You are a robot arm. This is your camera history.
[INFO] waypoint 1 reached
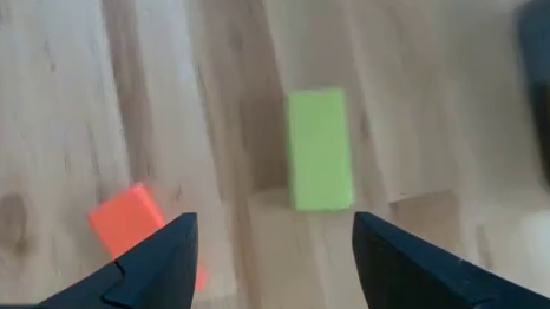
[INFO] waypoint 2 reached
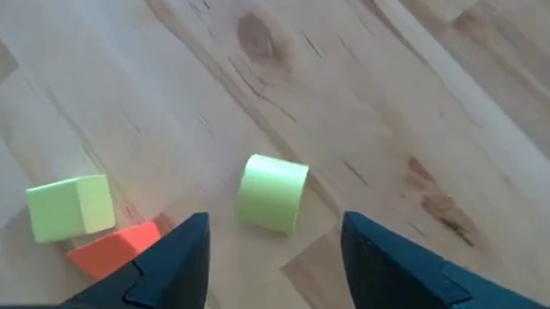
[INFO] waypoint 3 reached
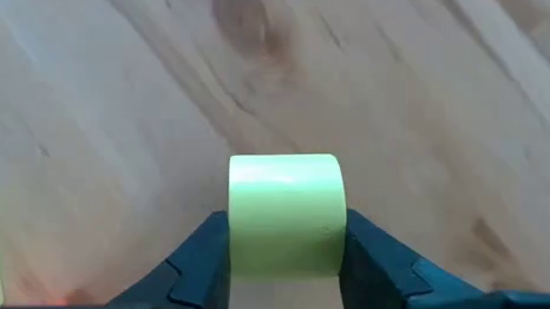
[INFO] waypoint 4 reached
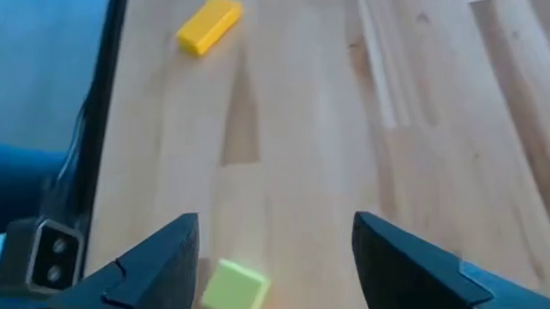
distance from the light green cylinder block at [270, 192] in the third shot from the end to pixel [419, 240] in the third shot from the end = 77 millimeters
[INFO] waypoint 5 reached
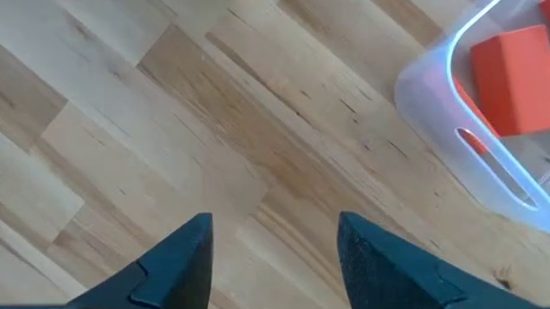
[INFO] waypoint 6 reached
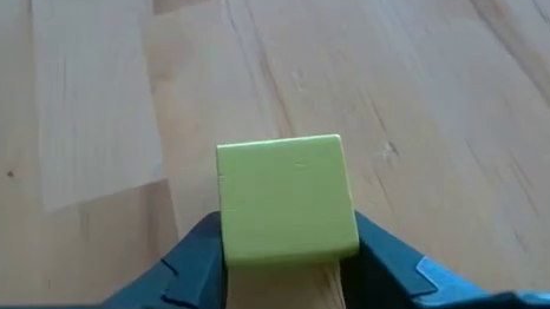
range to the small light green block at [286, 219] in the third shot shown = 93 millimeters
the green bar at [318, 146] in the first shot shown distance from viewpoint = 198 millimeters
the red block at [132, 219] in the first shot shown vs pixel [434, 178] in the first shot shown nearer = the red block at [132, 219] in the first shot shown
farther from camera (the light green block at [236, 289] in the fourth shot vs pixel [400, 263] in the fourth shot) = the light green block at [236, 289] in the fourth shot
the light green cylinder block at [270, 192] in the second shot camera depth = 183 millimeters
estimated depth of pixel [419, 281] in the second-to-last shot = 69 millimeters
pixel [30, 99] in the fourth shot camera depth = 1344 millimeters
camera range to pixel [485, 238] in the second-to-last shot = 274 millimeters
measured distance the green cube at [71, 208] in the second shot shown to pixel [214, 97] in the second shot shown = 93 millimeters
